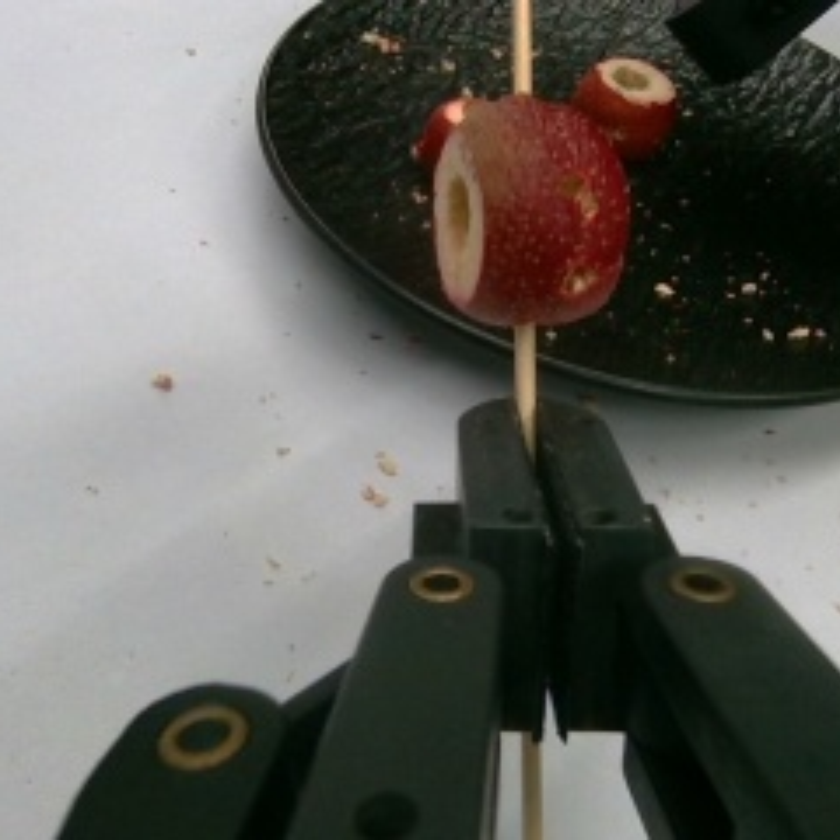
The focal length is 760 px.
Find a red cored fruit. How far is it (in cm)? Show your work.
Position in the image: (530, 173)
Opposite edges: (532, 99), (532, 320)
Apparent size = 320 - 99 = 221 px
True size ≈ 2.5 cm
Depth = focal length * true size / apparent size = 760 * 2.5 / 221 = 8.6 cm
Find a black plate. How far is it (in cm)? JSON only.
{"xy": [803, 288], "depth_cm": 20.0}
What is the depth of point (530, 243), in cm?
8.6
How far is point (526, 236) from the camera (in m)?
0.086
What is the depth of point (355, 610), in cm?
14.2
